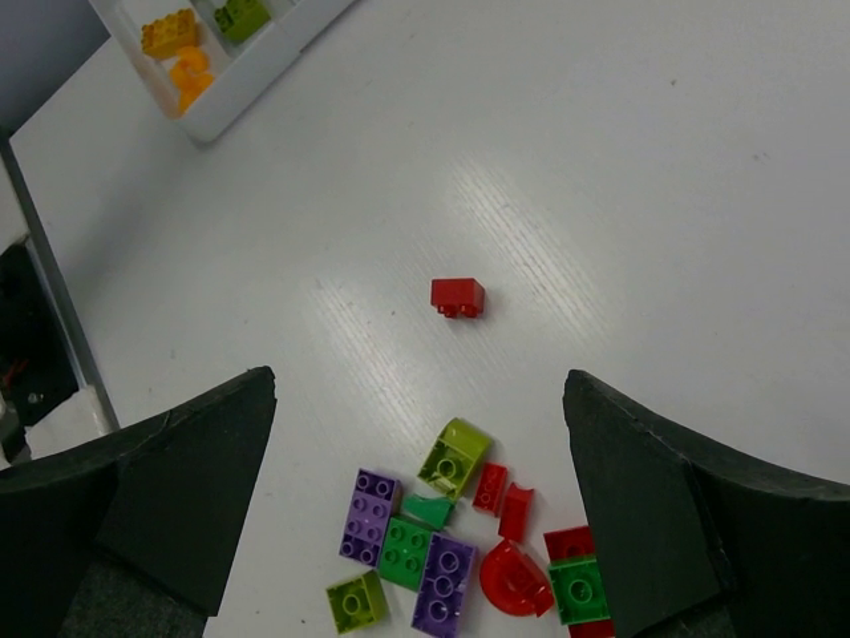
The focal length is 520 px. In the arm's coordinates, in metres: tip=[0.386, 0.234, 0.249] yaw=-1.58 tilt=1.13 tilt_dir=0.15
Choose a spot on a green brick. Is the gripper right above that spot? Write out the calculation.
Green brick: pixel (458, 451)
Where the gripper would land: (535, 414)
Offset right in the picture ≈ -0.050 m
Offset up in the picture ≈ -0.025 m
Picture right, in the arm's axes = (cos(yaw), sin(yaw)) = (cos(-1.58), sin(-1.58)) = (-0.009, -1.000)
Picture up, in the arm's axes = (-sin(yaw), cos(yaw)) = (1.000, -0.009)
Move = offset right · picture right + offset up · picture up = -0.050 · (-0.009, -1.000) + (-0.025) · (1.000, -0.009) = (-0.025, 0.050) m
Goal = tip + move = (0.386, 0.234) + (-0.025, 0.050) = (0.361, 0.284) m
Distance to move = √((-0.025)² + 0.050²) = 0.056 m
Lined up (within 0.02 m)? 0.056 ≥ 0.02, so no
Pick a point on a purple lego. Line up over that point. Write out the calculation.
Purple lego: pixel (449, 561)
Where the gripper would land: (535, 414)
Offset right in the picture ≈ -0.060 m
Offset up in the picture ≈ -0.099 m
Picture right, in the arm's axes = (cos(yaw), sin(yaw)) = (cos(-1.58), sin(-1.58)) = (-0.009, -1.000)
Picture up, in the arm's axes = (-sin(yaw), cos(yaw)) = (1.000, -0.009)
Move = offset right · picture right + offset up · picture up = -0.060 · (-0.009, -1.000) + (-0.099) · (1.000, -0.009) = (-0.098, 0.061) m
Goal = tip + move = (0.386, 0.234) + (-0.098, 0.061) = (0.288, 0.295) m
Distance to move = √((-0.098)² + 0.061²) = 0.115 m
Lined up to begin with (within 0.02 m)? 0.115 ≥ 0.02, so no
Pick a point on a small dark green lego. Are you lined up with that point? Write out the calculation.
Small dark green lego: pixel (577, 581)
Where the gripper would land: (535, 414)
Offset right in the picture ≈ 0.025 m
Offset up in the picture ≈ -0.098 m
Picture right, in the arm's axes = (cos(yaw), sin(yaw)) = (cos(-1.58), sin(-1.58)) = (-0.009, -1.000)
Picture up, in the arm's axes = (-sin(yaw), cos(yaw)) = (1.000, -0.009)
Move = offset right · picture right + offset up · picture up = 0.025 · (-0.009, -1.000) + (-0.098) · (1.000, -0.009) = (-0.098, -0.024) m
Goal = tip + move = (0.386, 0.234) + (-0.098, -0.024) = (0.288, 0.210) m
Distance to move = √((-0.098)² + (-0.024)²) = 0.101 m
Lined up (within 0.02 m)? 0.101 ≥ 0.02, so no
